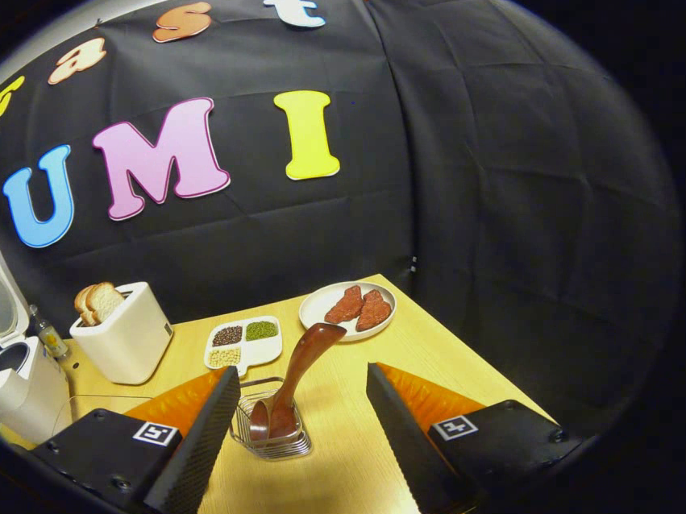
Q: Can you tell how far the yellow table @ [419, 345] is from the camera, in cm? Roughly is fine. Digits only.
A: 41
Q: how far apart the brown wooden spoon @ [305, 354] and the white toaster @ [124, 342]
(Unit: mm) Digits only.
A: 361
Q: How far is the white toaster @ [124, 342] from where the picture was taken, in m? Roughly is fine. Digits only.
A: 0.30
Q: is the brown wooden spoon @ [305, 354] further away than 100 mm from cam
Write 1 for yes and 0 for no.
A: 1
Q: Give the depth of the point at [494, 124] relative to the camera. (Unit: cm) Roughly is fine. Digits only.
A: 54
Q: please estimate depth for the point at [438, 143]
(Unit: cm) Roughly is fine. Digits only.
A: 71
